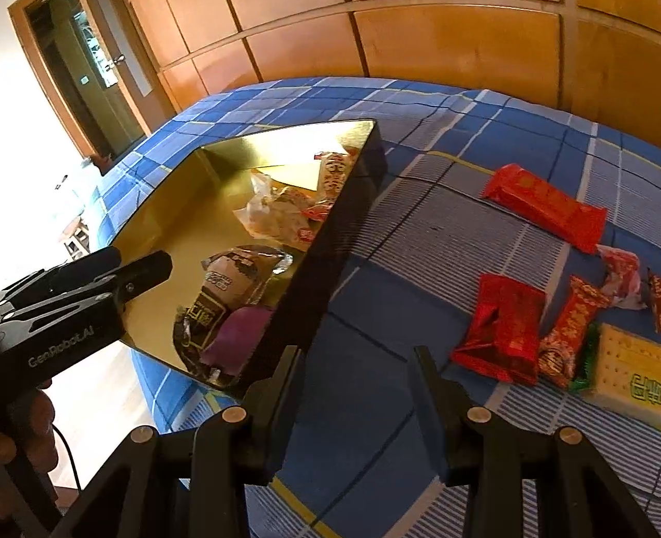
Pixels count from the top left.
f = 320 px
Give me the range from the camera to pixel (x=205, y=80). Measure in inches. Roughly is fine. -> Roughly 38 in
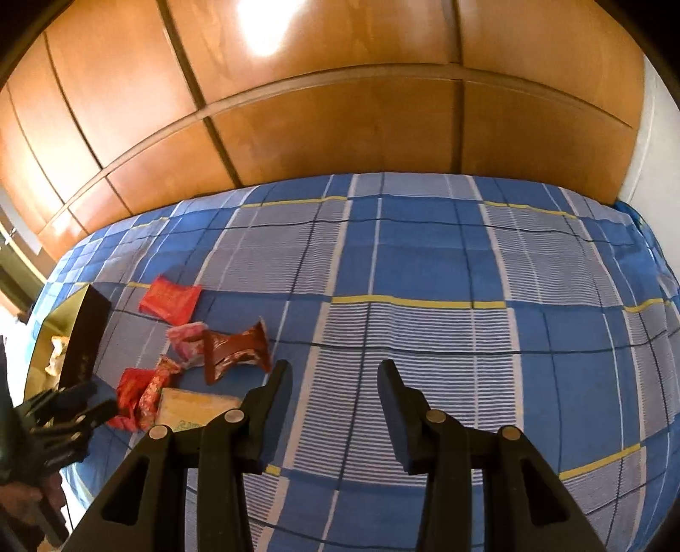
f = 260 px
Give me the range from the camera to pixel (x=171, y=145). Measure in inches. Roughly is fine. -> Roughly 15 in
